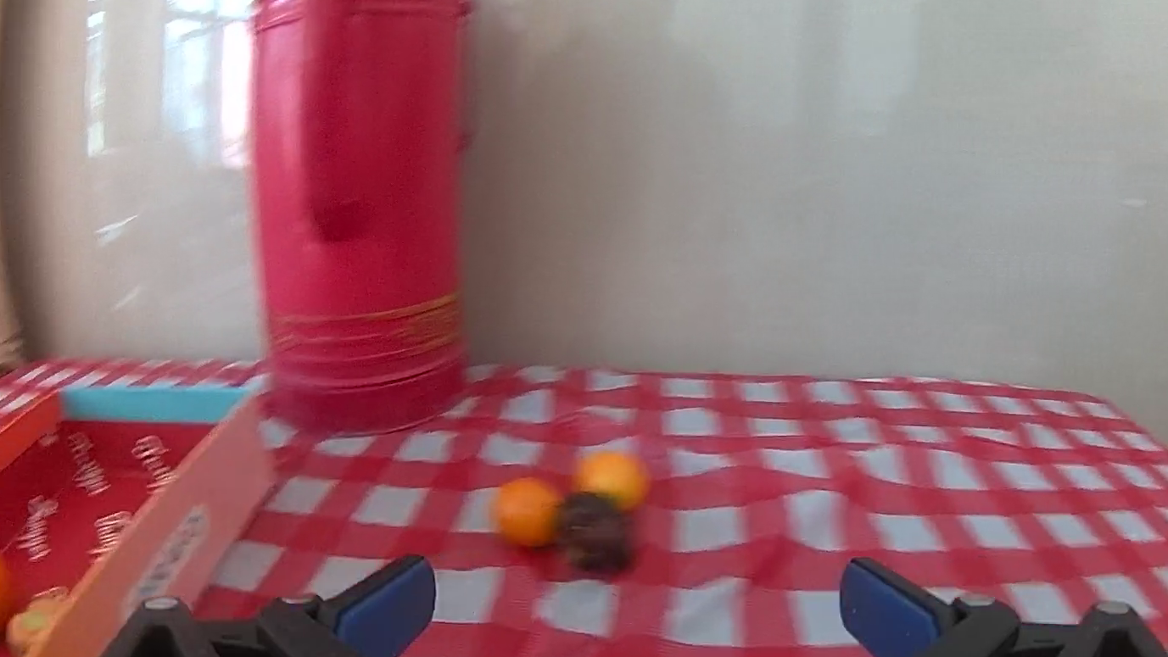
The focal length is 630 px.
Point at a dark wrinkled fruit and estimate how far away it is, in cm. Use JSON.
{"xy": [592, 527], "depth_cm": 26.2}
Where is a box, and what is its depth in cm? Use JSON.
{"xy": [115, 497], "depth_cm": 27.1}
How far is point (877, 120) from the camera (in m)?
0.435
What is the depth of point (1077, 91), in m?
0.410
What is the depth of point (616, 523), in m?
0.267
